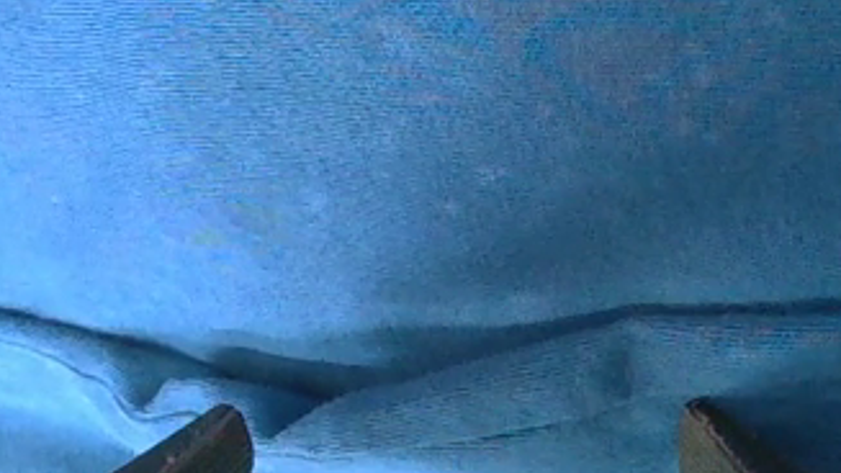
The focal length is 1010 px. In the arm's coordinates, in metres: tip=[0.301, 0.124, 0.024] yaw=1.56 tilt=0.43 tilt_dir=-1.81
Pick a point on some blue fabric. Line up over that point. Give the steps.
Blue fabric: pixel (456, 73)
Going straight down, the gripper lands at: (478, 392)
Gap right in the picture ≈ -0.004 m
Gap up in the picture ≈ 0.053 m
Picture right, in the arm's axes = (cos(yaw), sin(yaw)) = (cos(1.56), sin(1.56)) = (0.011, 1.000)
Picture up, in the arm's axes = (-sin(yaw), cos(yaw)) = (-1.000, 0.011)
Move = gap right × picture right + gap up × picture up = -0.004 × (0.011, 1.000) + 0.053 × (-1.000, 0.011) = (-0.053, -0.003) m
Target = tip + move = (0.301, 0.124) + (-0.053, -0.003) = (0.248, 0.121) m
Length of the move = √((-0.053)² + (-0.003)²) = 0.053 m
Lined up already (within 0.02 m)? 0.053 ≥ 0.02, so no
